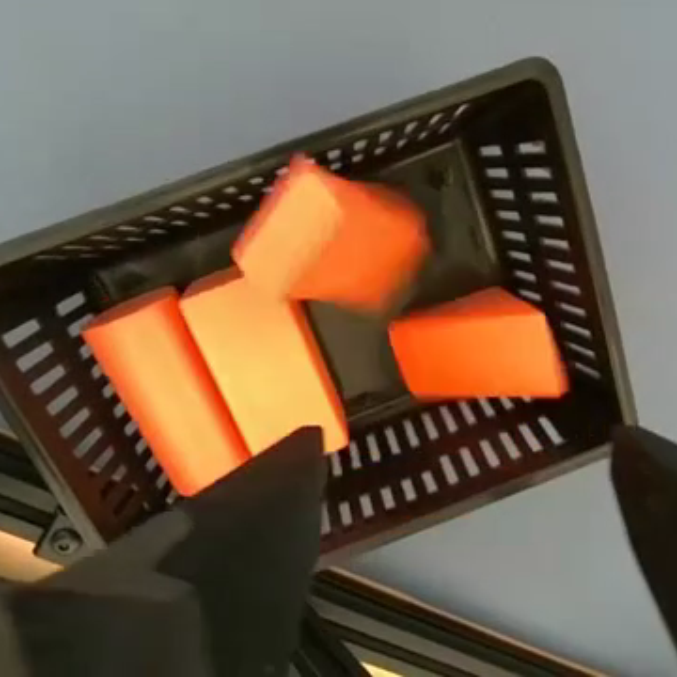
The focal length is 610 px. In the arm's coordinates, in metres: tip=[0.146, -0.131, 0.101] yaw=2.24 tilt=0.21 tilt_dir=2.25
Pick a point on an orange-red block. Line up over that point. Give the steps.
Orange-red block: at (474, 346)
Spot straight below the gripper: (384, 305)
Gap right in the image ≈ 0.024 m
Gap up in the image ≈ -0.010 m
Image right, in the arm's axes = (cos(yaw), sin(yaw)) = (cos(2.24), sin(2.24)) = (-0.620, 0.784)
Image up, in the arm's axes = (-sin(yaw), cos(yaw)) = (-0.784, -0.620)
Move = gap right × image right + gap up × image up = 0.024 × (-0.620, 0.784) + (-0.010) × (-0.784, -0.620) = (-0.007, 0.025) m
Target = tip + move = (0.146, -0.131) + (-0.007, 0.025) = (0.139, -0.106) m
Distance to move = √((-0.007)² + 0.025²) = 0.026 m
Lined up before the move (within 0.02 m)? 0.026 ≥ 0.02, so no
